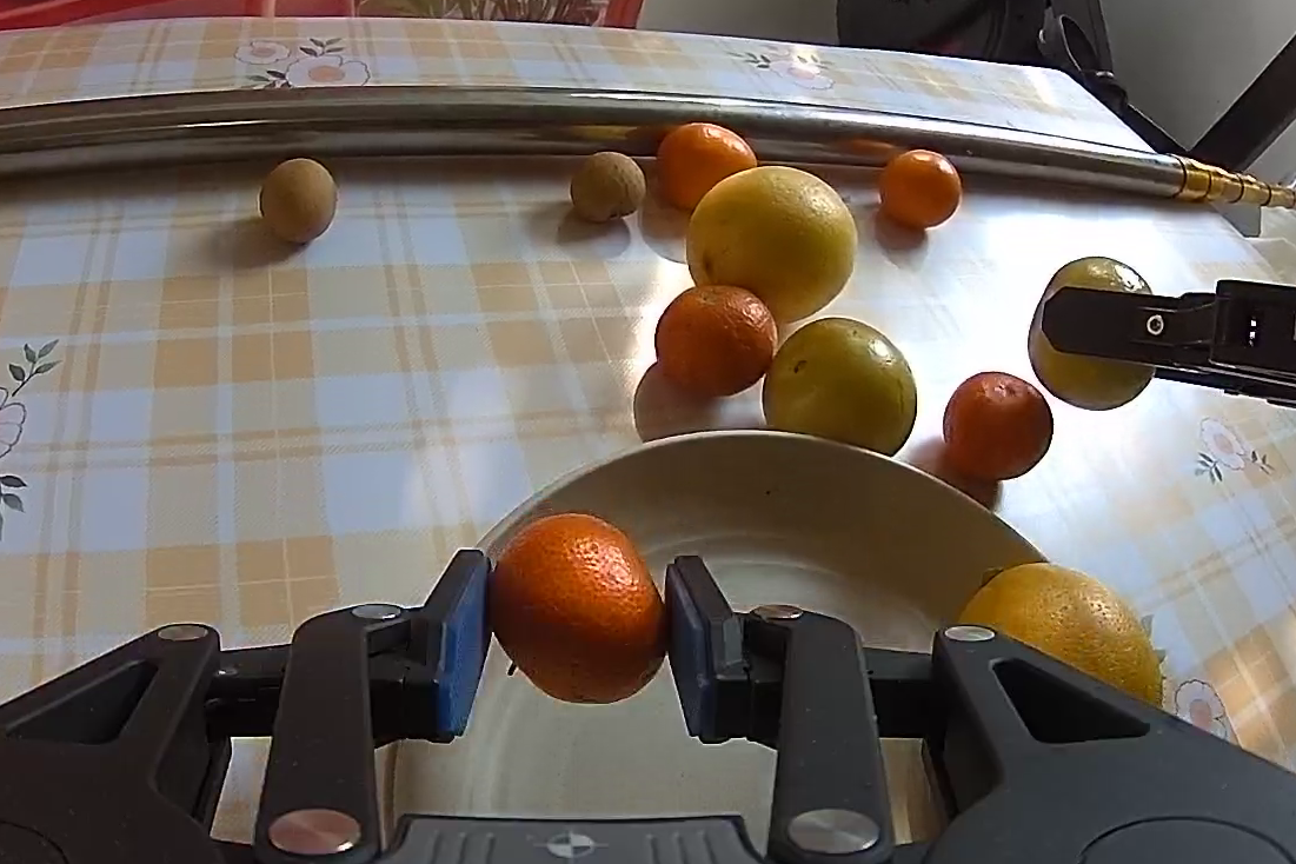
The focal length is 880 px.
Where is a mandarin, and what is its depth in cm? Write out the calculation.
Pixel: (715, 340)
Endpoints: (655, 342), (779, 342)
Span in the image = 779 - 655 = 124 px
Physical span ~ 3.9 cm
Distance from the camera = focal length * physical span / span in the image = 880 * 3.9 / 124 = 27.7 cm
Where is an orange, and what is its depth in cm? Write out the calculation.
Pixel: (579, 607)
Endpoints: (528, 521), (623, 699)
Span in the image = sqrt((623 - 528)**2 + (699 - 521)**2) = 202 px
Physical span ~ 3.4 cm
Distance from the camera = focal length * physical span / span in the image = 880 * 3.4 / 202 = 14.8 cm
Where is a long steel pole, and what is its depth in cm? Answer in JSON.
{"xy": [356, 128], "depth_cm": 31.9}
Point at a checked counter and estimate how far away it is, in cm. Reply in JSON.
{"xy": [120, 417], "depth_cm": 23.0}
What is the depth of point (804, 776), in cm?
6.9
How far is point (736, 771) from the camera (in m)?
0.19
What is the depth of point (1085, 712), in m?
0.07
